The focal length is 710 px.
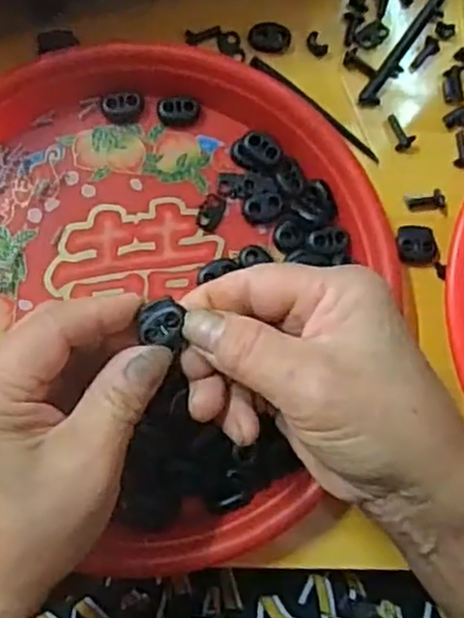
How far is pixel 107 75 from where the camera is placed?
0.335 metres

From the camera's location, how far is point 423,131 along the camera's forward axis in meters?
0.375

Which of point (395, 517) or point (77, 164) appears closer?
point (395, 517)

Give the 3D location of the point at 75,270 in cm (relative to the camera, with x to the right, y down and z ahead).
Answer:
(-7.6, -1.9, 33.8)

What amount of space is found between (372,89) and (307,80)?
0.112ft

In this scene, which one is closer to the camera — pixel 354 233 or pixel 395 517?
pixel 395 517

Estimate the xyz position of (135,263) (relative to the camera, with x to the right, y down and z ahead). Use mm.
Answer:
(-48, -23, 343)

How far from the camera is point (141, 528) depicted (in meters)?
0.321

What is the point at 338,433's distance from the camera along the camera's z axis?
0.791ft

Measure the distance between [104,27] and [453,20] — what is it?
0.609 ft

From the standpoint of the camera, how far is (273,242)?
351mm

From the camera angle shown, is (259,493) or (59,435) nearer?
(59,435)

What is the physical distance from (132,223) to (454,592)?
0.684 ft

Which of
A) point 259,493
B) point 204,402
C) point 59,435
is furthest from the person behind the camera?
point 259,493

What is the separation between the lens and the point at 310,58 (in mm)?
368

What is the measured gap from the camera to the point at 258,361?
24.8 cm

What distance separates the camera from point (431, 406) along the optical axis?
0.245m

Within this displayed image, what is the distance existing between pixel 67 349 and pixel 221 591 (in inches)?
6.77

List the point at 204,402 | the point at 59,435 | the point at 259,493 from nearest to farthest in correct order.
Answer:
the point at 59,435 < the point at 204,402 < the point at 259,493

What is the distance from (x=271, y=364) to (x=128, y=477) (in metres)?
0.114

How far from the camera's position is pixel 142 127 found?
35.0 cm

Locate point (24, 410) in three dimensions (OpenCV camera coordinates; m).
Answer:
(-0.071, 0.035, 0.239)

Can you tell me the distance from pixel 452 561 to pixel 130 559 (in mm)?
134
